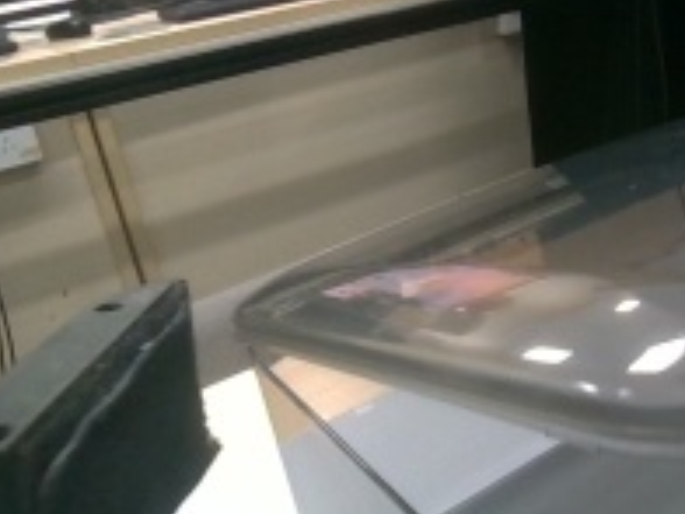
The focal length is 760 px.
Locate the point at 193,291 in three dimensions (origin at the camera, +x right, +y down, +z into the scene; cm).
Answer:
(-28.0, 6.8, 150.5)

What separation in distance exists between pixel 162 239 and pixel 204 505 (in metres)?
1.194

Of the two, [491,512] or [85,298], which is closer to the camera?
[491,512]

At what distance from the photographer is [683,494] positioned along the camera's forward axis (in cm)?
24.4

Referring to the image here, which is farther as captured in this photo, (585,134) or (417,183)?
(417,183)

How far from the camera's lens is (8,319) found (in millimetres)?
1318

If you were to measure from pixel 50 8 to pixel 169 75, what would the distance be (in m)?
0.683

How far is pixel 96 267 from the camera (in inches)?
54.31

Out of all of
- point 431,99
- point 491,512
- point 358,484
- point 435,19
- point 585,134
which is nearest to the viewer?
point 358,484

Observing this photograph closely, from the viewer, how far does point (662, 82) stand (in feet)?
4.293

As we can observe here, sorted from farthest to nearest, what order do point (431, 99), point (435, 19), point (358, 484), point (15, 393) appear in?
point (431, 99) → point (435, 19) → point (358, 484) → point (15, 393)

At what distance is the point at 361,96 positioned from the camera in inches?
60.75

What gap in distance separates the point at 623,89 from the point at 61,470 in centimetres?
141.3

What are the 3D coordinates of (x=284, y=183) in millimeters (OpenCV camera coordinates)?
(-108, -145, 1527)

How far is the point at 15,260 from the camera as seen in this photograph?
1298 millimetres

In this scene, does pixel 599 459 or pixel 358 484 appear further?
pixel 599 459

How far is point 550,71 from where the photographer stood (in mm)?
1314

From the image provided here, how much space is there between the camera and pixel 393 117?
1.588 m

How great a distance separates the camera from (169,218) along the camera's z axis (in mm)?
1435

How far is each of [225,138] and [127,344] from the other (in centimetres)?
138.3

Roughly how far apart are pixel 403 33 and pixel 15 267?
2.407 feet

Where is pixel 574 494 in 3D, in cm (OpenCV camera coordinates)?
(8.1, 8.3, 25.5)

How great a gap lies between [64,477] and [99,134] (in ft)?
4.344
